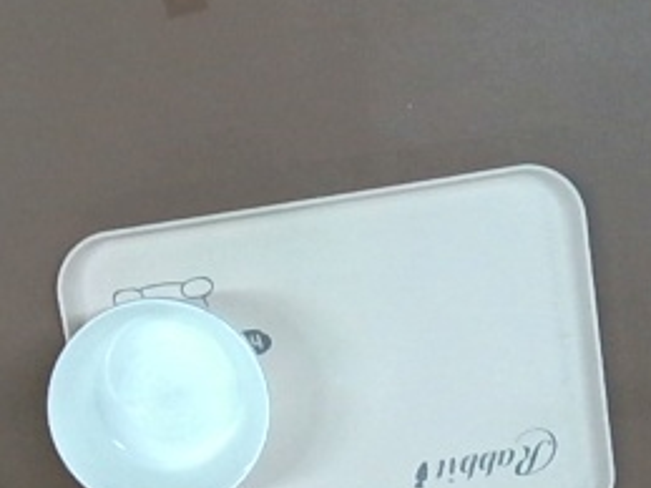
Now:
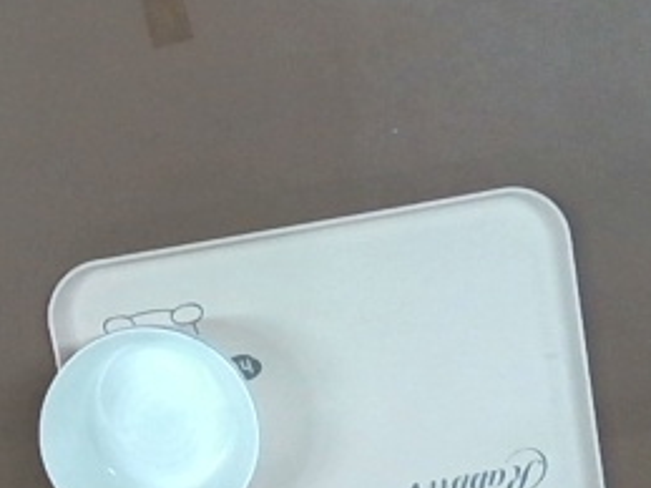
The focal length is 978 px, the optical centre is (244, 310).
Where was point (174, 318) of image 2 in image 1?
[184, 291]
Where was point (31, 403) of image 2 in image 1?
[39, 375]
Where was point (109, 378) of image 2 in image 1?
[117, 351]
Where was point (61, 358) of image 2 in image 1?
[69, 330]
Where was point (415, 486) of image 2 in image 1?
[424, 465]
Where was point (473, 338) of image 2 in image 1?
[486, 316]
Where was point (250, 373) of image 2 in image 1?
[260, 348]
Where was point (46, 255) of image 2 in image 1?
[57, 225]
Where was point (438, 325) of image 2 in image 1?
[450, 303]
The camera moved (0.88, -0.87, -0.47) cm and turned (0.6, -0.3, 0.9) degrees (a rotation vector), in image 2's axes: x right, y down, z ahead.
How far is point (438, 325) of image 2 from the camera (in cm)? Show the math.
Same point in image 1: (450, 303)
Lens distortion: small
Without the rotation = (450, 303) rotated by (-0.6, 0.3, -0.9) degrees = (455, 310)
Shift in x = 455 - 438 = 17 px
Pixels from centre = 455 - 244 = 211 px
Depth = (focal length × move right - pixels from centre × move ahead) / shift = (978 × 0.88 - 211 × (-0.47)) / 17 = (860.64 - (-99.17)) / 17 = 959.81 / 17 = 56.5 cm
